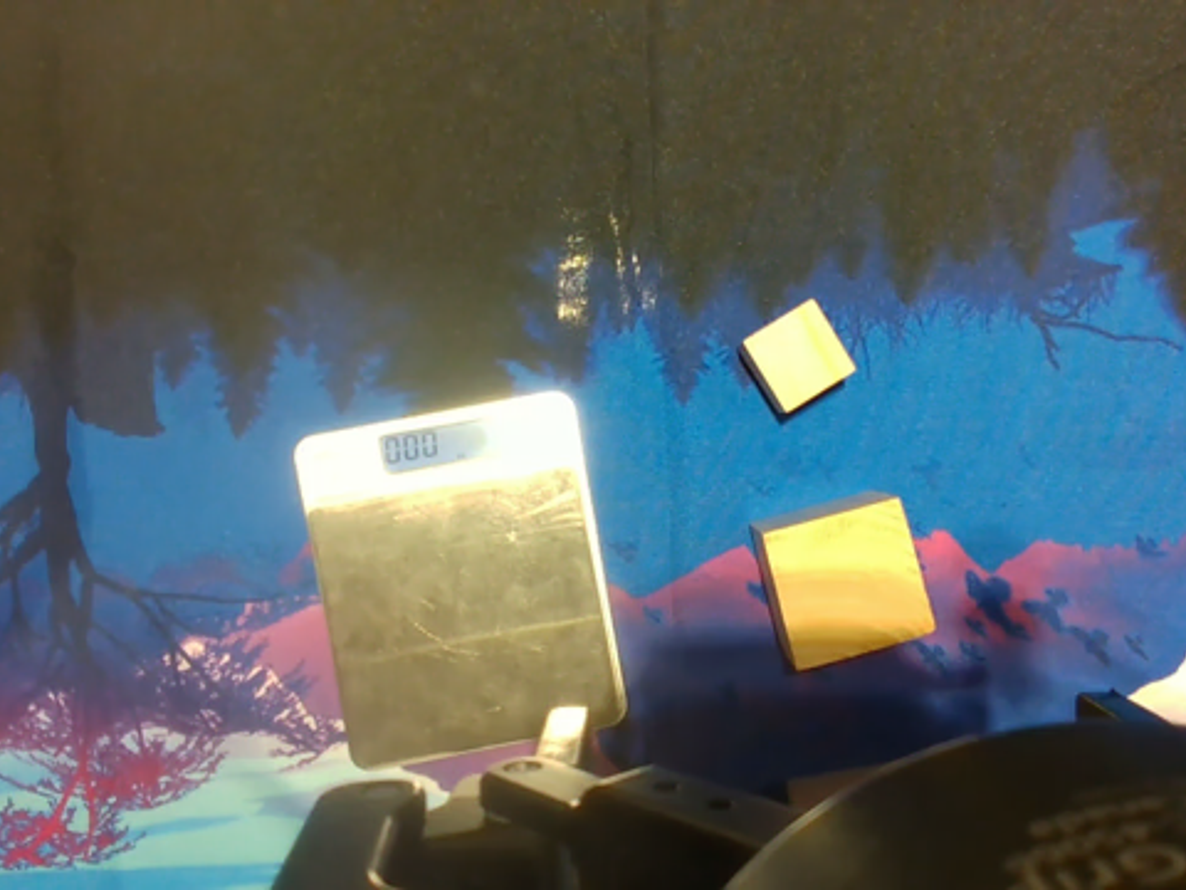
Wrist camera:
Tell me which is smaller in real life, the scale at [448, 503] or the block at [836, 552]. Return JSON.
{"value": "block"}

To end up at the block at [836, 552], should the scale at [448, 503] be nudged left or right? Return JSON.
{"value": "right"}

